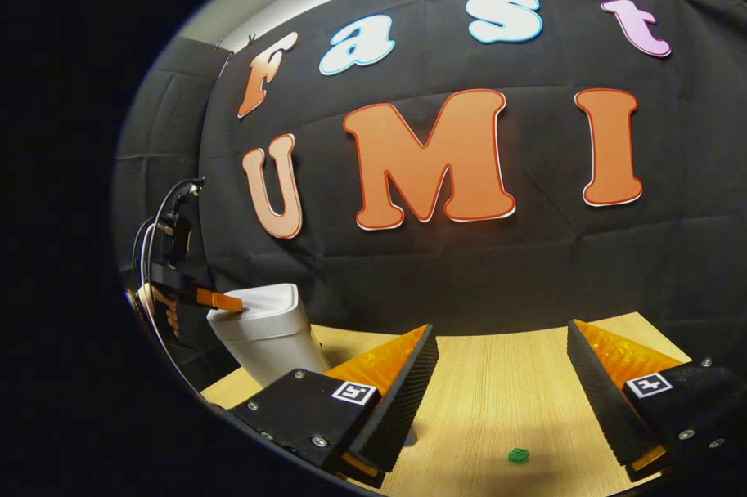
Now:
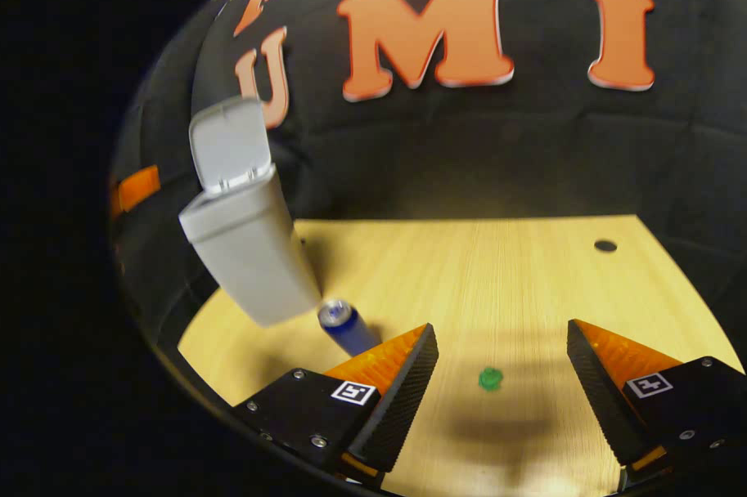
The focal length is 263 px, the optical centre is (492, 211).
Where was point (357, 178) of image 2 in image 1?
[374, 298]
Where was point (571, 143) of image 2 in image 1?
[572, 262]
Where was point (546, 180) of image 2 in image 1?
[551, 296]
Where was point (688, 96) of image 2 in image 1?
[675, 194]
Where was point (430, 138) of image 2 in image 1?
[443, 267]
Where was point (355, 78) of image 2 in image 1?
[367, 208]
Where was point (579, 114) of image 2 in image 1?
[577, 238]
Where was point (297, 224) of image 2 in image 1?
[313, 329]
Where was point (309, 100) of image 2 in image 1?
[323, 219]
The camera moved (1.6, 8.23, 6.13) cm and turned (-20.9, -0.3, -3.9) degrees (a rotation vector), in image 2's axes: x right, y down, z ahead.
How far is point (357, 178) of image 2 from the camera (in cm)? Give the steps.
Same point in image 1: (374, 298)
Lens distortion: too large to triangulate
Depth ~ 50.8 cm
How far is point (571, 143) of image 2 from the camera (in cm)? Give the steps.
Same point in image 1: (572, 262)
Lens distortion: too large to triangulate
Depth ~ 45.9 cm
